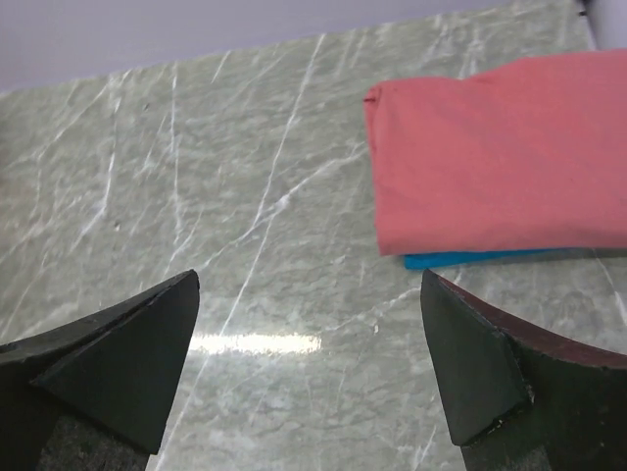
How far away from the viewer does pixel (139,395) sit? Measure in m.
about 0.103 meters
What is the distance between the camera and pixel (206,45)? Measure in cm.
about 59.3 centimeters
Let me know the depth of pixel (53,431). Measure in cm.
about 7.1 centimeters
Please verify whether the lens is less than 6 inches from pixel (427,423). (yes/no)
no
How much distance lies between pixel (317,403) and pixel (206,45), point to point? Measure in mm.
about 535 millimeters
